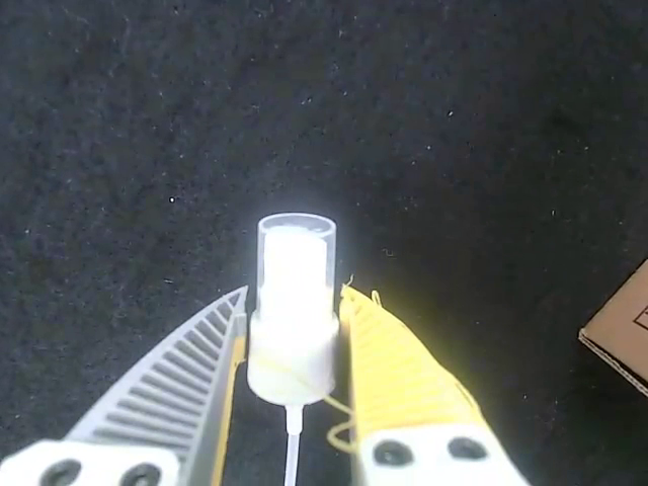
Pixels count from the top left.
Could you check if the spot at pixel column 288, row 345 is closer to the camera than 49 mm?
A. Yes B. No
B

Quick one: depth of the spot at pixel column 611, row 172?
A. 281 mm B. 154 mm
B

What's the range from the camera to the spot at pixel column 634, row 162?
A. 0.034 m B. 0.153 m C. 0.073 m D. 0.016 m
B

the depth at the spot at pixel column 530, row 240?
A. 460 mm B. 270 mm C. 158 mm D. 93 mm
C

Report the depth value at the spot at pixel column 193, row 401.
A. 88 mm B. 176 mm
A

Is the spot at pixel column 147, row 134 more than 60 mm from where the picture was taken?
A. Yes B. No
A

